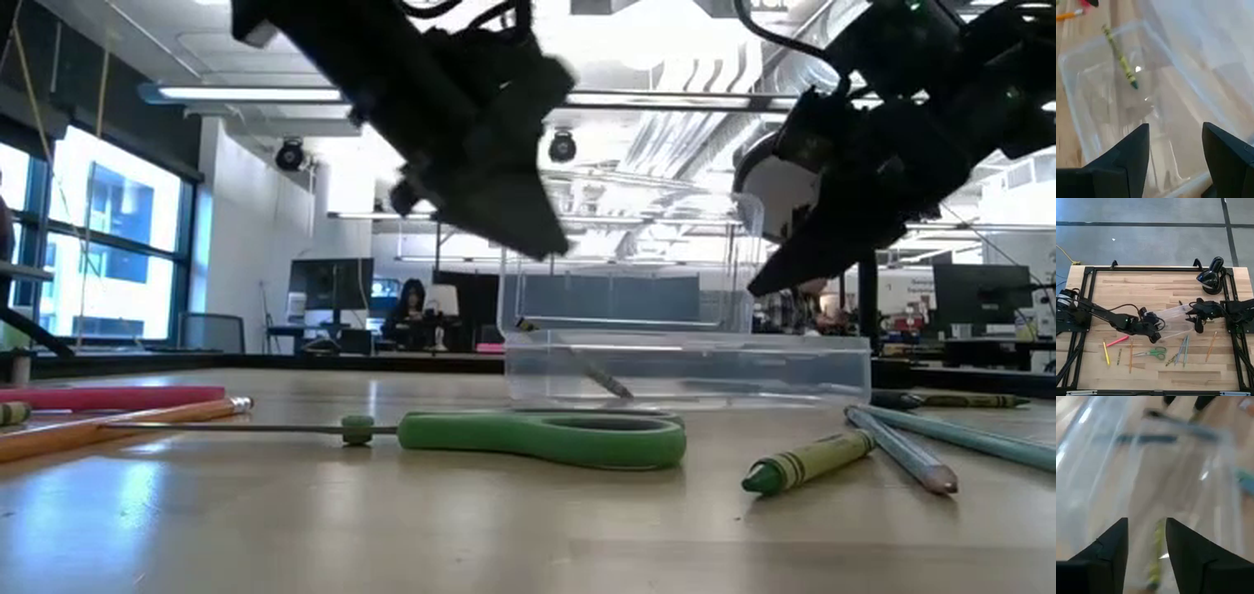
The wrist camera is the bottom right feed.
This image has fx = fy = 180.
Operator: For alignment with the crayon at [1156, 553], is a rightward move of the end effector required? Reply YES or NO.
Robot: YES.
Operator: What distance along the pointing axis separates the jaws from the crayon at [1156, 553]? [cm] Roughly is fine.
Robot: About 6 cm.
